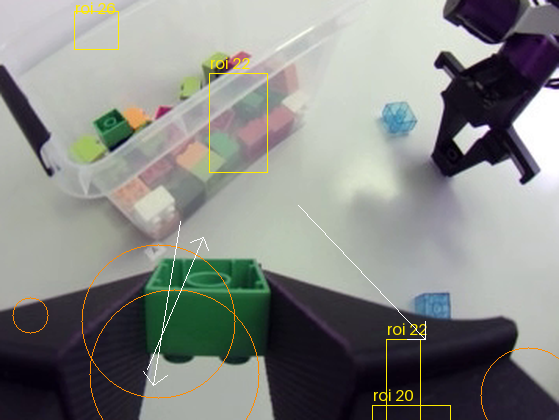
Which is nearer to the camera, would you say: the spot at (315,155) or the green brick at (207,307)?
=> The green brick at (207,307)
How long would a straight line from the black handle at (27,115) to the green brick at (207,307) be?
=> Around 17.3 cm
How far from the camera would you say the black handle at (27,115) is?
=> Around 16.7 cm
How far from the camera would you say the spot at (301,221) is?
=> Around 35.8 cm
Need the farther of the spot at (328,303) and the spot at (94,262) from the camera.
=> The spot at (94,262)
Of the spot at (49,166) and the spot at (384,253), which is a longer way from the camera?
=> The spot at (384,253)
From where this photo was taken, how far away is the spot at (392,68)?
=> Around 47.2 cm
